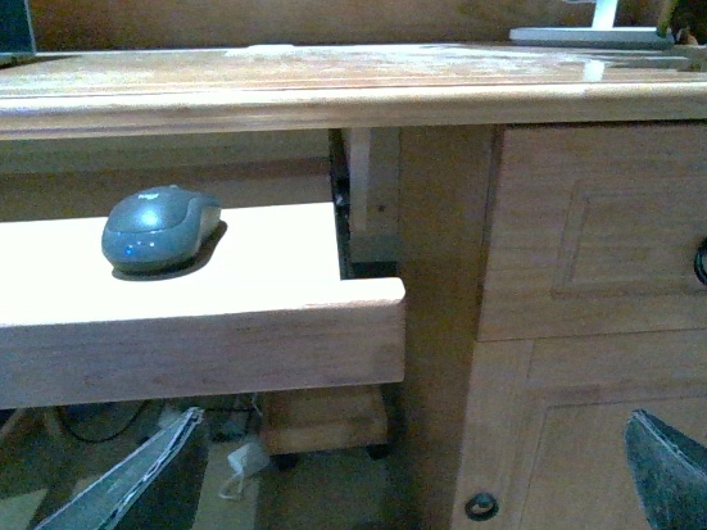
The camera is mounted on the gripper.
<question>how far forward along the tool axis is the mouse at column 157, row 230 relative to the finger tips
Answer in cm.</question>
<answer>18.0 cm</answer>
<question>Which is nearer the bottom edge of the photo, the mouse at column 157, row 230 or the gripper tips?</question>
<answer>the gripper tips</answer>
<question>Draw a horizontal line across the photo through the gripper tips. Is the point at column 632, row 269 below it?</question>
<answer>no</answer>
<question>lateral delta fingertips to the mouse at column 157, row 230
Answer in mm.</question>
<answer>121 mm to the left</answer>
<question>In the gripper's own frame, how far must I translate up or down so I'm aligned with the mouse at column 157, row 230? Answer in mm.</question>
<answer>27 mm down</answer>
